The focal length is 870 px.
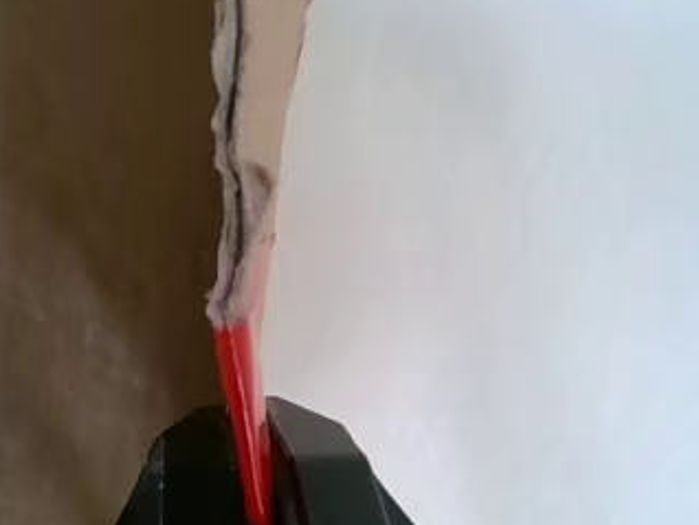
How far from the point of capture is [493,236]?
0.593 feet

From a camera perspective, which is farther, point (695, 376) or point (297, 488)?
point (695, 376)

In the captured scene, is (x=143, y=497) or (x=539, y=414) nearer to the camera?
(x=143, y=497)

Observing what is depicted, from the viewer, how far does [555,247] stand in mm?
178

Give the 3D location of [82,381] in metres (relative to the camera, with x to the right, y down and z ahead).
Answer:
(-0.032, 0.014, 0.100)

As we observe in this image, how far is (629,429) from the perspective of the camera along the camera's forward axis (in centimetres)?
17.4

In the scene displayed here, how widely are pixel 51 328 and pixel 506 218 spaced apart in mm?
105

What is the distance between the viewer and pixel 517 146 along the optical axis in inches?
7.06

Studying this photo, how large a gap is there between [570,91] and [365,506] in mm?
126

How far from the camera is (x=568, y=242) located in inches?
6.97

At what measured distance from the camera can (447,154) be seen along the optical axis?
0.599 feet

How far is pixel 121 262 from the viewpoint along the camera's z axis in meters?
0.104

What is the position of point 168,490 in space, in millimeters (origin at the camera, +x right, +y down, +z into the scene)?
(-15, 19, 68)

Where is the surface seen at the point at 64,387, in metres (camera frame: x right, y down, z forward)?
(-0.034, 0.015, 0.100)

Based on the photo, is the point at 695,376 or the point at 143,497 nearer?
the point at 143,497

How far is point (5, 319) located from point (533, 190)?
11.3cm

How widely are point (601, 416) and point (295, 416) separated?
10.6cm

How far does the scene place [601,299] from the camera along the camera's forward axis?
17.6cm

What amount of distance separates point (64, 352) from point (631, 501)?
12.1 cm

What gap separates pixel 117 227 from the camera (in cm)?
10.4

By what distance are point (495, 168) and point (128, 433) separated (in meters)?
0.105
